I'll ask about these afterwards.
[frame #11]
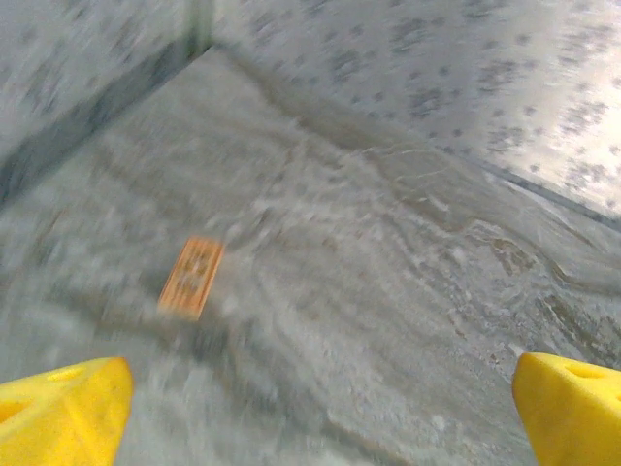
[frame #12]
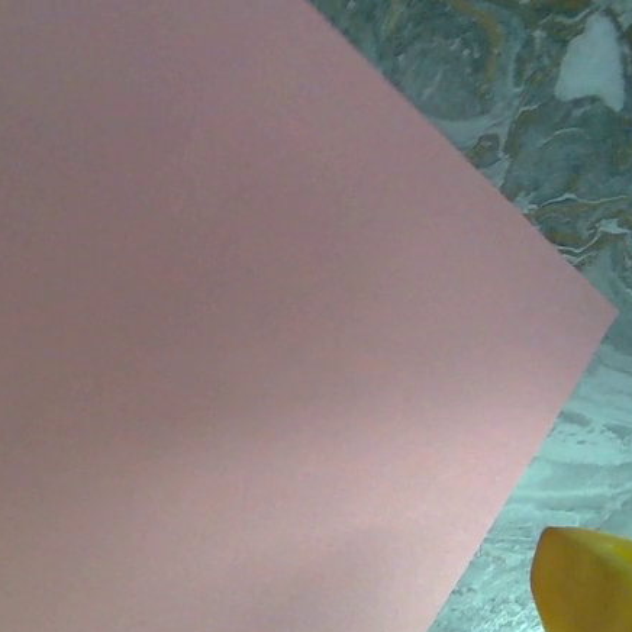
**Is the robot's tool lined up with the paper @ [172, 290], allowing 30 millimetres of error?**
No

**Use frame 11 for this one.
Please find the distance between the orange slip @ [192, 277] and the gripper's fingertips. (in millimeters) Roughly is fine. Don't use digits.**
Two hundred eight millimetres

